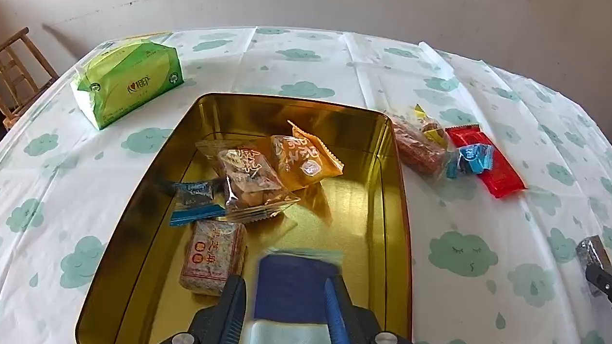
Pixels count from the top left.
Question: Drawing a vertical line through the orange packet at pixel (308, 163), how many of the sesame bar and the orange packet at pixel (308, 163) lie strictly to its right in the picture: one or none?
Answer: None.

Question: Hauling the sesame bar over to the orange packet at pixel (308, 163), which side of the sesame bar is the trailing side, left or right?
Answer: Left.

Question: If you push the small blue sachet at pixel (194, 201) toward the centre of the photo, on which side of it are you, left or right?
Answer: Left.

Question: If this image were a map with north pointing down, which of the small blue sachet at pixel (194, 201) or the sesame bar would lie further north?
Answer: The sesame bar.

